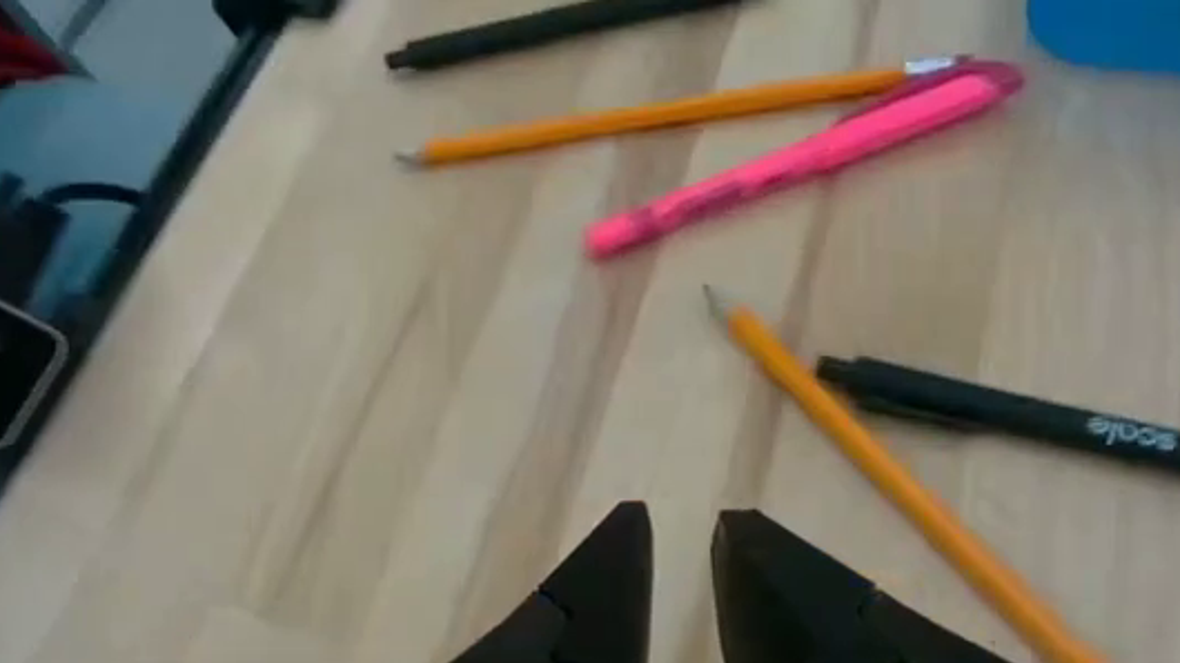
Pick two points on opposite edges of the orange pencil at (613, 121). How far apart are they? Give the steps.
Physical span ≈ 18.1 cm
Opposite edges: (397, 157), (946, 68)
Span in the image = sqrt((946 - 397)^2 + (157 - 68)^2) = 556 px
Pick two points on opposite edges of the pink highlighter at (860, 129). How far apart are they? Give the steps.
Physical span ≈ 13.7 cm
Opposite edges: (587, 237), (1016, 69)
Span in the image = sqrt((1016 - 587)^2 + (237 - 69)^2) = 461 px
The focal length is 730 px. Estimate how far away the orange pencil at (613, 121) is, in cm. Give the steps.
Distance from the camera = focal length * physical span / span in the image = 730 * 18.1 / 556 = 23.8 cm
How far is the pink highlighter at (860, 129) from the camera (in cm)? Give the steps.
Distance from the camera = focal length * physical span / span in the image = 730 * 13.7 / 461 = 21.7 cm
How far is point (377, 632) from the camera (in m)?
0.191
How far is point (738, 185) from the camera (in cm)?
21.7
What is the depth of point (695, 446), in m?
0.194
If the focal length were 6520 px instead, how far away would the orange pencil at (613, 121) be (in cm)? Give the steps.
Distance from the camera = focal length * physical span / span in the image = 6520 * 18.1 / 556 = 212.3 cm
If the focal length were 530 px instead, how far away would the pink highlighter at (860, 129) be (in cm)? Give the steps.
Distance from the camera = focal length * physical span / span in the image = 530 * 13.7 / 461 = 15.8 cm
